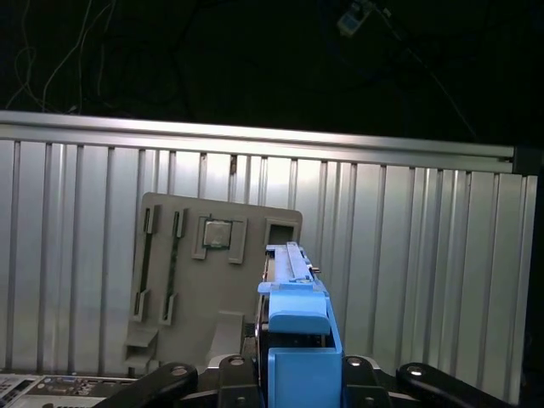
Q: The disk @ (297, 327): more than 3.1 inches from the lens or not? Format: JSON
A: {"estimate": true}
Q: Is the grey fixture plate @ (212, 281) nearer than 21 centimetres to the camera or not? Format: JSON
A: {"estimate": false}
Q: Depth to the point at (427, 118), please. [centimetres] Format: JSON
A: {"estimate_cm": 127.6}
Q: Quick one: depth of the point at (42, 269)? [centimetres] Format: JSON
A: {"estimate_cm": 43.5}
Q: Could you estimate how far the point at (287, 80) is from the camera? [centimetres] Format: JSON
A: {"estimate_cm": 125.7}
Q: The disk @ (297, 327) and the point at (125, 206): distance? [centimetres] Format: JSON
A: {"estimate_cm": 38.8}
